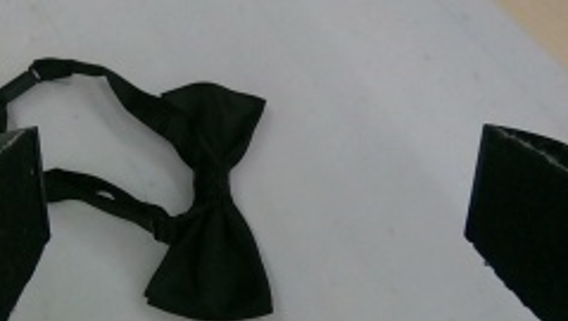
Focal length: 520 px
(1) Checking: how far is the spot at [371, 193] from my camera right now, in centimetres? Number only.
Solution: 23
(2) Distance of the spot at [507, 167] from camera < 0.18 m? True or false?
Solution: True.
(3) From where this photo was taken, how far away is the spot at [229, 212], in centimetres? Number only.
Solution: 21
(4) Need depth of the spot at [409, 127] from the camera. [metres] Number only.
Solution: 0.25
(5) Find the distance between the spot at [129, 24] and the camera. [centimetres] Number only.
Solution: 25
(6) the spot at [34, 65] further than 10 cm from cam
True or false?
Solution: True.
